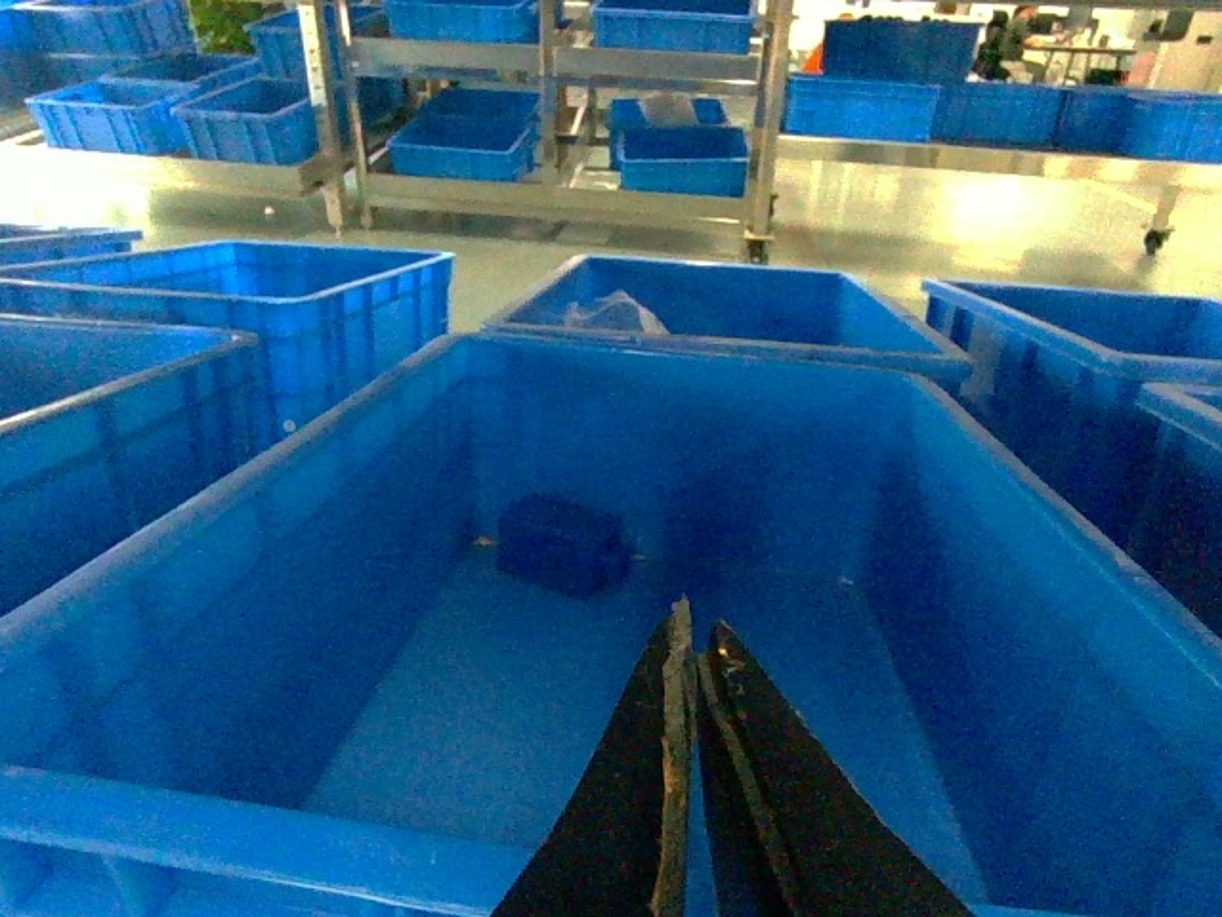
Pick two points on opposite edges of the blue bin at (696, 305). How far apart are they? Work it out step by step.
Physical size: about 35.7 cm
Edges: (538, 285), (938, 336)
Apparent size = sqrt((938 - 538)^2 + (336 - 285)^2) = 403 px
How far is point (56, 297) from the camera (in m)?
0.635
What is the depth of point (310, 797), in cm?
35.2
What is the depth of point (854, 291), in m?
0.874
